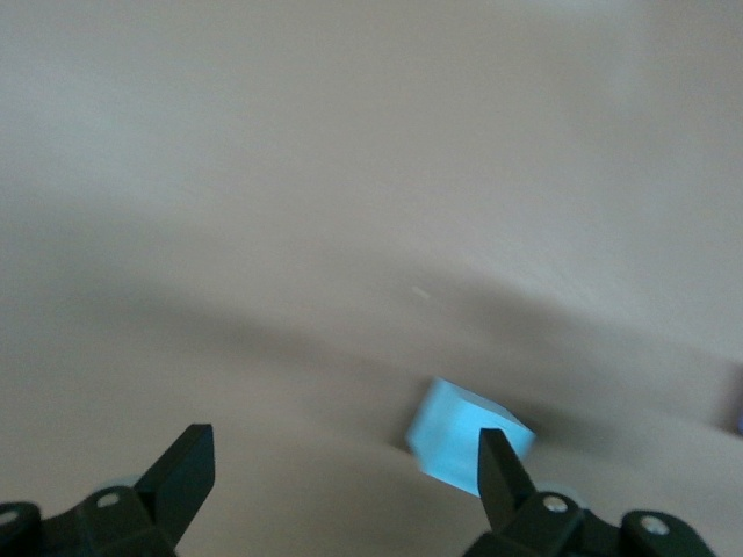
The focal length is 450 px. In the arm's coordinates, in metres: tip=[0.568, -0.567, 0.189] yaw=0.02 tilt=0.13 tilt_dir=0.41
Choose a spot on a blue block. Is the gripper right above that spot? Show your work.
Blue block: at (453, 414)
Going straight down, the gripper lands at: (333, 354)
Gap right in the image ≈ 0.080 m
Gap up in the image ≈ -0.036 m
Image right, in the arm's axes = (cos(yaw), sin(yaw)) = (cos(0.02), sin(0.02)) = (1.000, 0.020)
Image up, in the arm's axes = (-sin(yaw), cos(yaw)) = (-0.020, 1.000)
Move = gap right × image right + gap up × image up = 0.080 × (1.000, 0.020) + (-0.036) × (-0.020, 1.000) = (0.081, -0.034) m
Goal = tip + move = (0.568, -0.567) + (0.081, -0.034) = (0.649, -0.601) m
Length of the move = √(0.081² + (-0.034)²) = 0.088 m
Lined up (within 0.02 m)? 0.088 ≥ 0.02, so no
